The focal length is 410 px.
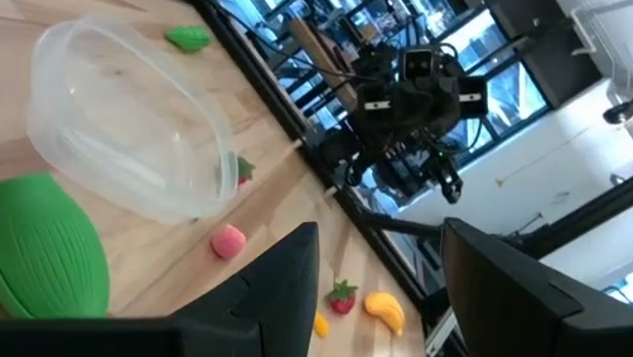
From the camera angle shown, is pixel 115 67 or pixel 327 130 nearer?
pixel 115 67

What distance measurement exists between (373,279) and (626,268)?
14.629 ft

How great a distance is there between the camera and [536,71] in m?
4.23

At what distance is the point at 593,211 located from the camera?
709mm

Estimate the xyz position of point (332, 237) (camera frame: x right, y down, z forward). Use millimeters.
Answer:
(26, 93, 644)

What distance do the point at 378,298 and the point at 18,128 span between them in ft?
1.57

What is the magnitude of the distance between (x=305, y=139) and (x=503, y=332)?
693 millimetres

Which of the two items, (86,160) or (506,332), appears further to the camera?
(86,160)

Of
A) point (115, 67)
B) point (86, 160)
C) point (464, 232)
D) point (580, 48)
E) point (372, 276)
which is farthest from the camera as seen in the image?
point (580, 48)

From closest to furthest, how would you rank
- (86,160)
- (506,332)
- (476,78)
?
(506,332)
(86,160)
(476,78)

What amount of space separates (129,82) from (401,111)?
344 mm

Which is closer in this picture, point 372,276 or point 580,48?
point 372,276

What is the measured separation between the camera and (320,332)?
1.450 ft

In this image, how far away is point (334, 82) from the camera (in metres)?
1.99

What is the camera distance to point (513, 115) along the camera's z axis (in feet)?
14.48

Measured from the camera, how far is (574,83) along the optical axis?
4177mm

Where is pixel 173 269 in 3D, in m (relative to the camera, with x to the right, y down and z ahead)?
(-0.109, 0.070, 0.322)

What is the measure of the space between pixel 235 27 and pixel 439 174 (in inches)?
61.86

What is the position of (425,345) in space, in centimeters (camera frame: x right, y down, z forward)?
(19.4, 29.4, 71.8)

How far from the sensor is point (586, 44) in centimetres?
394.0

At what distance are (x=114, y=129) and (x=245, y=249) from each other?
0.17 meters

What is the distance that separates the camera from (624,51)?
12.062 ft

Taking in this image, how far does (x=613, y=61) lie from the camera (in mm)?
3851
